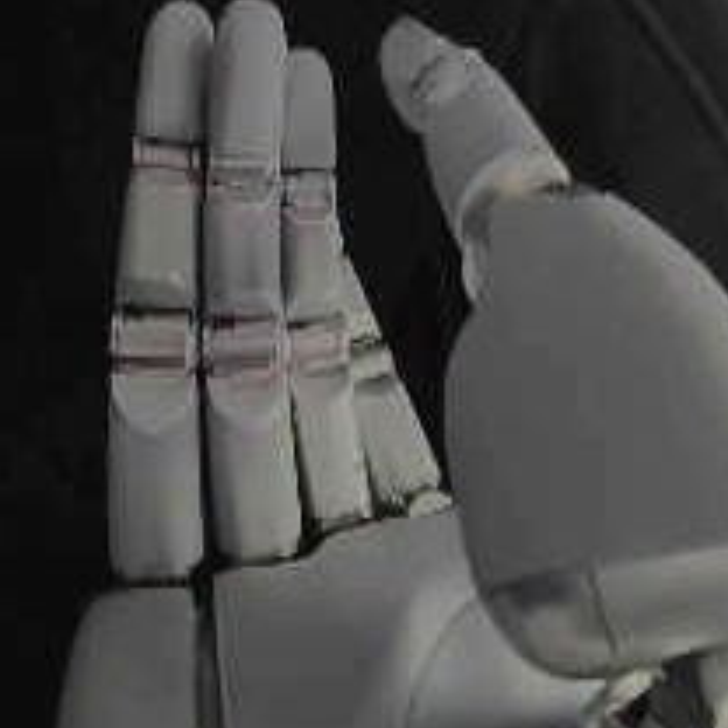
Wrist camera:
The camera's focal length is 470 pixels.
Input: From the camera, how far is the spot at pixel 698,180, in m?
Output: 0.815 meters
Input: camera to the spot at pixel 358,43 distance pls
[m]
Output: 0.570 meters
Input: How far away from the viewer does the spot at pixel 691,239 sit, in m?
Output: 0.795 meters
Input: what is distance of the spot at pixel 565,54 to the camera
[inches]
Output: 27.2 inches
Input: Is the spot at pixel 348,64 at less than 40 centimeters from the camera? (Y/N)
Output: N
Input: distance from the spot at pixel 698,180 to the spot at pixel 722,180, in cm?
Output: 11.9 centimeters
